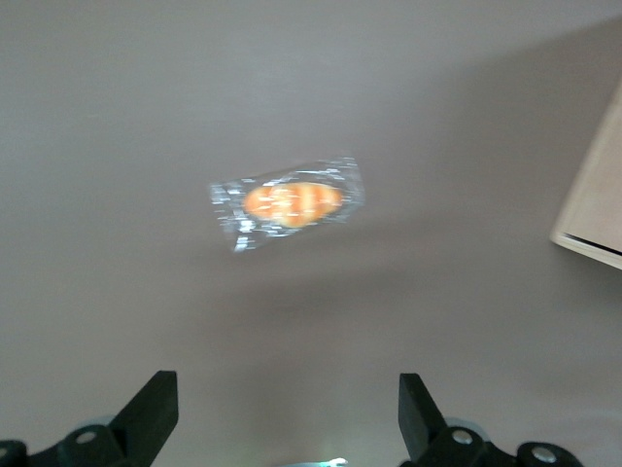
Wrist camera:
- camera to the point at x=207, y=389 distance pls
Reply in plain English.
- 23in.
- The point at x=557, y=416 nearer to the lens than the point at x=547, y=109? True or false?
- false
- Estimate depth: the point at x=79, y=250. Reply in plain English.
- Roughly 20in.
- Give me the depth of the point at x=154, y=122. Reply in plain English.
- Maybe 19in.
